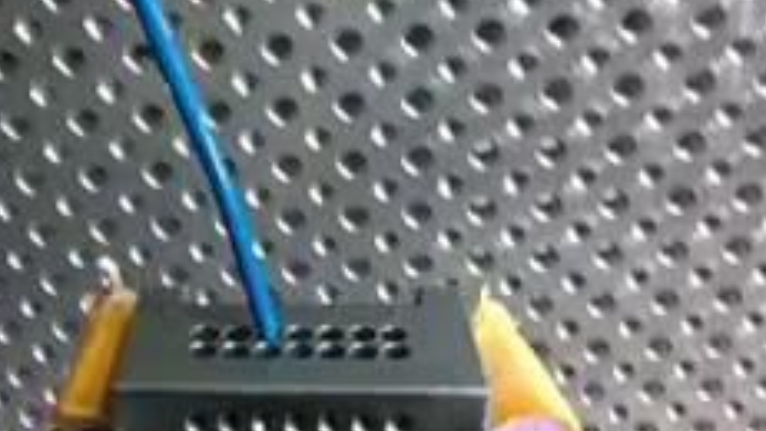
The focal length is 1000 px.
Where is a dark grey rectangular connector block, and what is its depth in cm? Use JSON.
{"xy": [366, 372], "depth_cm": 10.7}
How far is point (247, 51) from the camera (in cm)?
28.7
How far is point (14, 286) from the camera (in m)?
0.334
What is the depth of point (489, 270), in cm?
32.6
